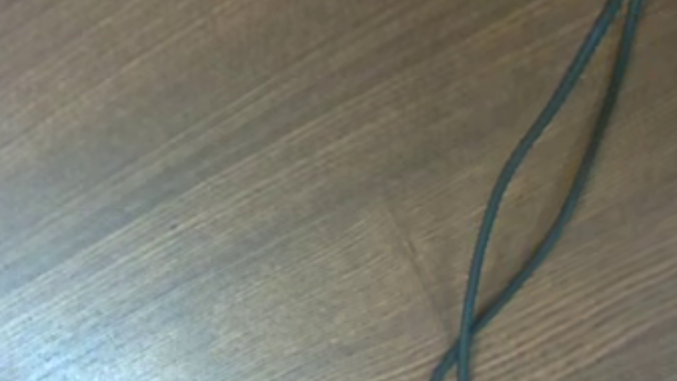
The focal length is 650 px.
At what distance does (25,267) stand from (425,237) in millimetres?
197

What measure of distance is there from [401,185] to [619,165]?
3.53 inches

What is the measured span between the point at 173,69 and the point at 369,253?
128 millimetres

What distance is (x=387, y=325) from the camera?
281mm

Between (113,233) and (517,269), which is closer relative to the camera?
(517,269)

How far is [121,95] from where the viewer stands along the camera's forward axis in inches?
12.32

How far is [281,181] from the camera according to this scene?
294 mm

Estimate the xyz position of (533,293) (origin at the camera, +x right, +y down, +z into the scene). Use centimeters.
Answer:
(8.1, 4.3, 26.9)

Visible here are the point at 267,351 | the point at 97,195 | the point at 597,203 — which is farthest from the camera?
the point at 97,195

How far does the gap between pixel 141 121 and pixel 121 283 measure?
0.078 metres

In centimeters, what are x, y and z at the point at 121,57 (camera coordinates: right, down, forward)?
(-10.6, -6.5, 31.4)

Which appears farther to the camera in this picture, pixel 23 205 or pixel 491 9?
pixel 23 205

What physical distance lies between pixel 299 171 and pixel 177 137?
0.204 feet

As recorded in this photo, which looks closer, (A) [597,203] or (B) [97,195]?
(A) [597,203]

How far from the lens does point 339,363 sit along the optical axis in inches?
11.18

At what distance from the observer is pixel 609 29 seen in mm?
269

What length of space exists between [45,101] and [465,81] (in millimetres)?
206

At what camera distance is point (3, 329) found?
0.319m

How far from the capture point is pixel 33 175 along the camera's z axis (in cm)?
32.1

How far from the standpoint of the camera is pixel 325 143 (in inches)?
11.45

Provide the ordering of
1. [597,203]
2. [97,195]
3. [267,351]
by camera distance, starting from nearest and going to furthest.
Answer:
1. [597,203]
2. [267,351]
3. [97,195]

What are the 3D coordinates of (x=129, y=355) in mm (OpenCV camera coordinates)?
(-98, 78, 304)

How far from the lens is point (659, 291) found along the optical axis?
10.22 inches
